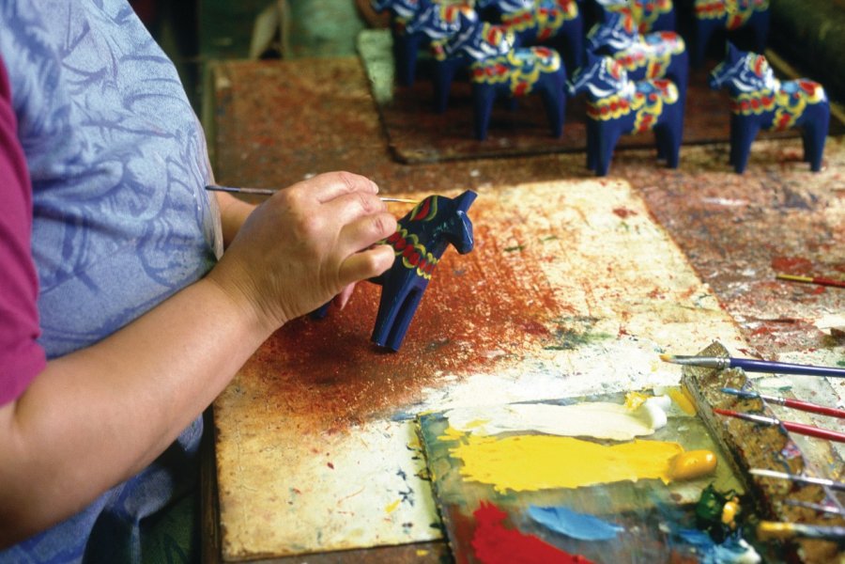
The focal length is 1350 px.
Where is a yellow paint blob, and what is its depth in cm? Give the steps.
Location: (560, 462)
Edges: (452, 456), (683, 450)
Size in the image = √((683 − 452)² + (456 − 450)²) = 231 px
Actual size ≈ 13.5 cm
Distance from the camera = focal length × actual size ÷ size in the image = 1350 × 13.5 ÷ 231 = 78.9 cm
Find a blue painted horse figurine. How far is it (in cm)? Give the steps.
Location: (418, 259)
Edges: (375, 342), (468, 190)
Size in the image = √((468 − 375)² + (342 − 190)²) = 178 px
Actual size ≈ 11.6 cm
Distance from the camera = focal length × actual size ÷ size in the image = 1350 × 11.6 ÷ 178 = 88.0 cm
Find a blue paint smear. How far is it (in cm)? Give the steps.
Location: (575, 524)
Edges: (528, 511), (622, 531)
Size in the image = √((622 − 528)² + (531 − 511)²) = 96 px
Actual size ≈ 5.4 cm
Distance from the camera = focal length × actual size ÷ size in the image = 1350 × 5.4 ÷ 96 = 75.9 cm
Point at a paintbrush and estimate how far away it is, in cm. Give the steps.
Location: (273, 192)
Edges: (206, 188), (418, 201)
Size in the image = √((418 − 206)² + (201 − 188)²) = 212 px
Actual size ≈ 14.3 cm
Distance from the camera = focal length × actual size ÷ size in the image = 1350 × 14.3 ÷ 212 = 91.1 cm
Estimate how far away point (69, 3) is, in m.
0.778
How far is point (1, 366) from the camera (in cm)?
67.4
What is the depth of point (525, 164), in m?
1.179
